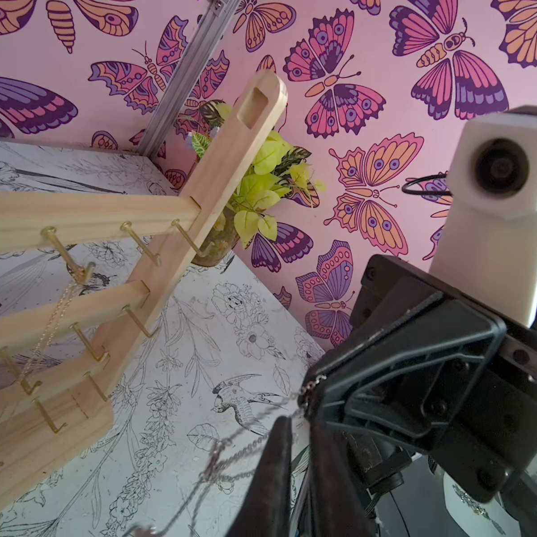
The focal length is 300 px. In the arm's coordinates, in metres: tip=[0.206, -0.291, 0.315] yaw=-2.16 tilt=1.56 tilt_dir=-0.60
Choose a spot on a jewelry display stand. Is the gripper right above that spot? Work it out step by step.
Jewelry display stand: at (27, 213)
Where the gripper would land: below the image
Error right in the image ≈ -0.124 m
Error up in the image ≈ 0.066 m
Image right, in the arm's axes = (cos(yaw), sin(yaw)) = (cos(-2.16), sin(-2.16)) = (-0.556, -0.831)
Image up, in the arm's axes = (-sin(yaw), cos(yaw)) = (0.831, -0.556)
Move = error right × image right + error up × image up = -0.124 × (-0.556, -0.831) + 0.066 × (0.831, -0.556) = (0.124, 0.066) m
Target = tip + move = (0.206, -0.291) + (0.124, 0.066) = (0.330, -0.225) m
Length of the move = √(0.124² + 0.066²) = 0.140 m
Lined up (within 0.02 m)? 0.140 ≥ 0.02, so no
